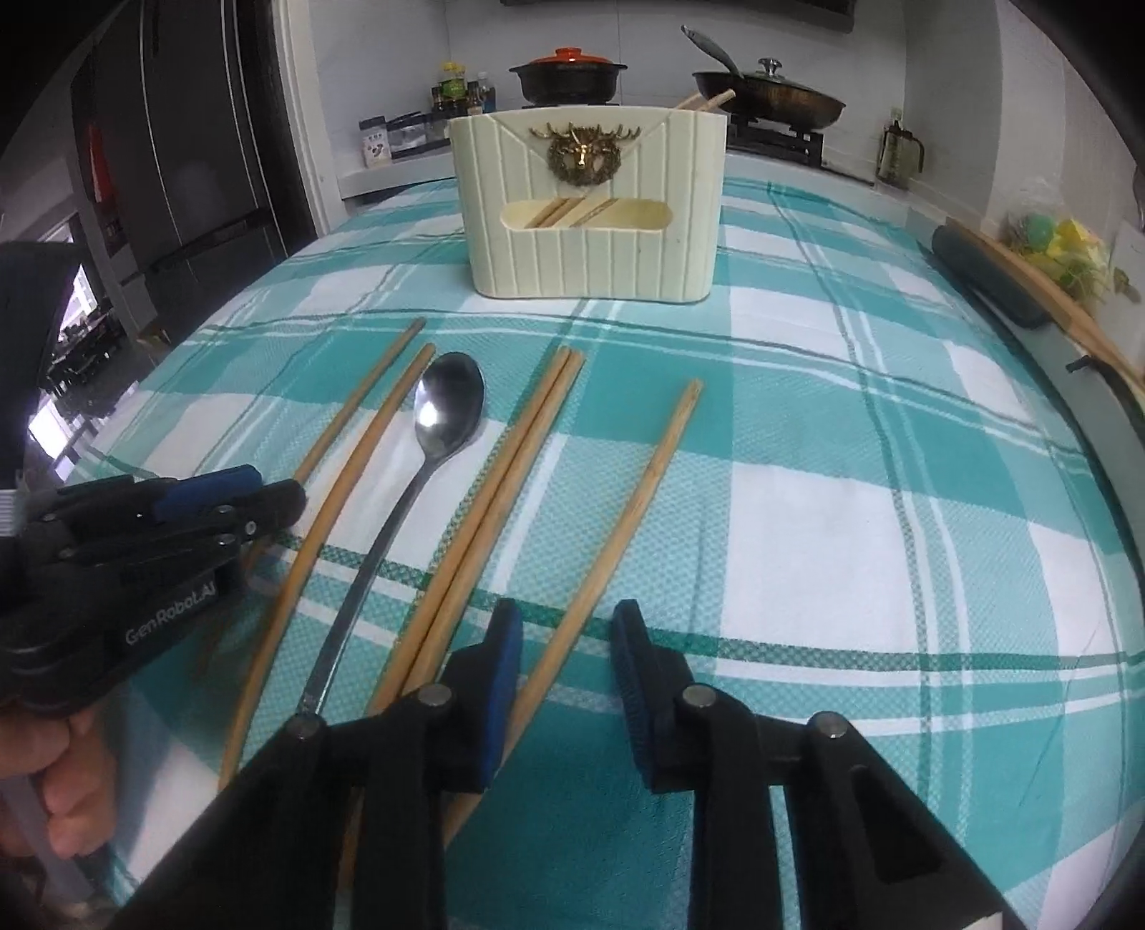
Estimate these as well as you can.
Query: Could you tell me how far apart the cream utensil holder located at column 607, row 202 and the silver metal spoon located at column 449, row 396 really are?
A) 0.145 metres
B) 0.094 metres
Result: A
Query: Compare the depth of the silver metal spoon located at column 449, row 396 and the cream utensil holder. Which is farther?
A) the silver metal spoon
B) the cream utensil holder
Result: B
